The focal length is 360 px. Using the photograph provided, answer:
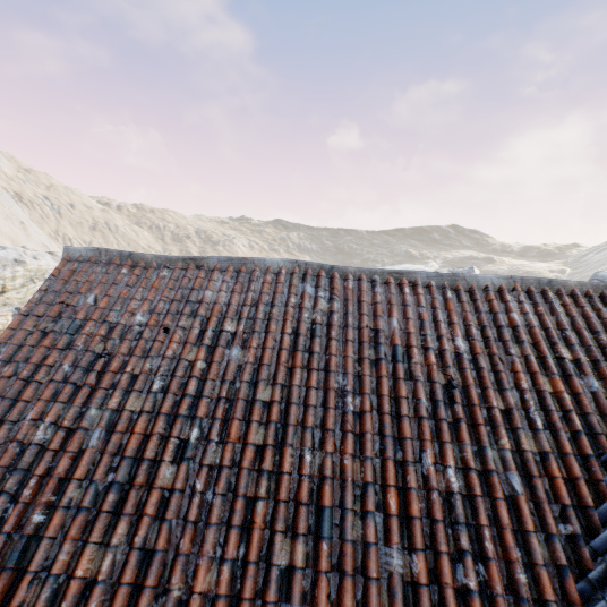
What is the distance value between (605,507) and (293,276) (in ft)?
12.6

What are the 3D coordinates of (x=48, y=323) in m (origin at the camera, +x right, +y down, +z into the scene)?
(-3.16, 0.24, 4.45)

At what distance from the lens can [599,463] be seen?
137 inches

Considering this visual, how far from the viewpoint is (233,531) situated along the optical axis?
3.02 m

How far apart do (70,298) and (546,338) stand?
6033 millimetres

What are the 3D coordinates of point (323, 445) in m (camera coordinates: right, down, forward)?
(0.19, 1.35, 3.51)

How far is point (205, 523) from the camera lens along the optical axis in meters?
3.10

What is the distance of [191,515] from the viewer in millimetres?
3093

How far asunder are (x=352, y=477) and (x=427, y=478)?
67cm

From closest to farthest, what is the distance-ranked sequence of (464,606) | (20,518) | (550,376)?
(464,606) → (20,518) → (550,376)

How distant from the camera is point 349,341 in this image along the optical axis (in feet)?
14.1

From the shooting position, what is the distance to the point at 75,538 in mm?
3001

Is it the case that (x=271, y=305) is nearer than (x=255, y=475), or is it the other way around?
(x=255, y=475)

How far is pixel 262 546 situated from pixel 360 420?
4.56ft

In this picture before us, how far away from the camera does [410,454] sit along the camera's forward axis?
11.3 ft

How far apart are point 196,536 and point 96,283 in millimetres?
3506

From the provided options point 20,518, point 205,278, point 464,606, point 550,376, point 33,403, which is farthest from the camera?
point 205,278

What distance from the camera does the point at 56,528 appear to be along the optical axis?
304 cm

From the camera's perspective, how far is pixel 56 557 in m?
2.91

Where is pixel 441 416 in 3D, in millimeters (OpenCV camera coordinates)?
(1378, 1126, 3703)

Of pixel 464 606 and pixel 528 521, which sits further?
pixel 528 521

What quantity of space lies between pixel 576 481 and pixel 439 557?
1.47 m
